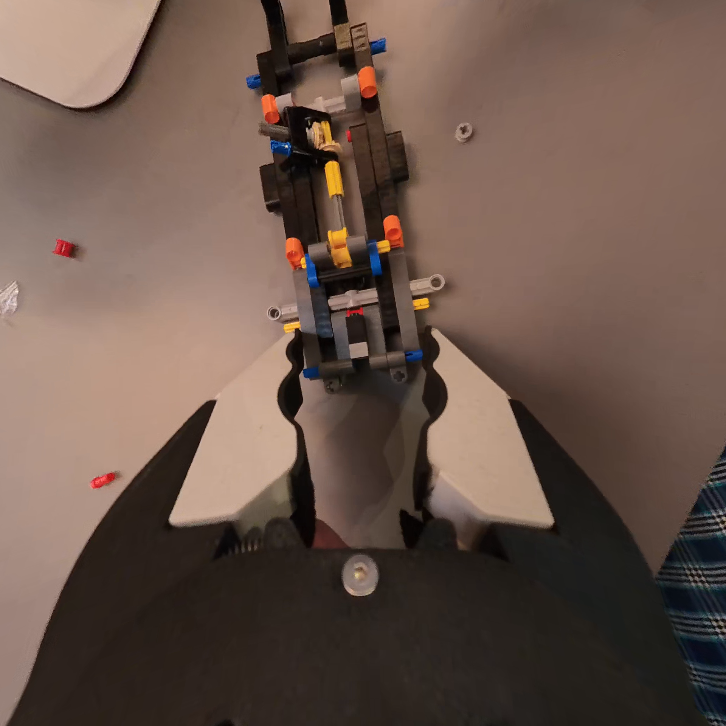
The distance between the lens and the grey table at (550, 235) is six inches.
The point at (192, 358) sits six inches from the camera.
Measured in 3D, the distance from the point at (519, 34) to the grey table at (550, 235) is four inches.
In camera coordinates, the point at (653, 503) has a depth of six inches.
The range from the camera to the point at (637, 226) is six inches.
